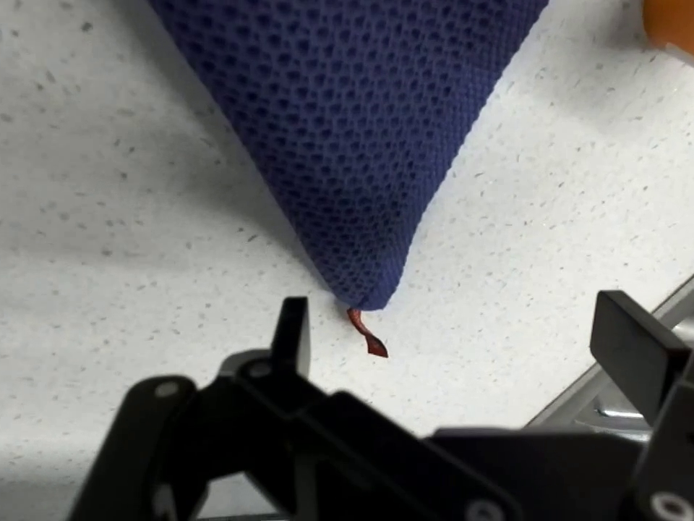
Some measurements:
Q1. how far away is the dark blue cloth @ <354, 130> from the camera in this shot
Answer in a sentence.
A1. The dark blue cloth @ <354, 130> sits 161 millimeters from the camera.

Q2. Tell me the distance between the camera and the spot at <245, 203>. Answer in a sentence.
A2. The depth of the spot at <245, 203> is 196 millimeters.

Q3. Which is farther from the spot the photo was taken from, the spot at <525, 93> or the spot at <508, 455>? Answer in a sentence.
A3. Of the pair the spot at <525, 93> and the spot at <508, 455>, the one farther out is the spot at <525, 93>.

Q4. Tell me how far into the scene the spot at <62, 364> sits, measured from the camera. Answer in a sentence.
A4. The range from the camera to the spot at <62, 364> is 225 millimeters.

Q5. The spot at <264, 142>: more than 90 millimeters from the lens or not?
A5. Yes

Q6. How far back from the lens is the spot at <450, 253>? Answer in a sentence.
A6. The camera depth at the spot at <450, 253> is 248 millimeters.

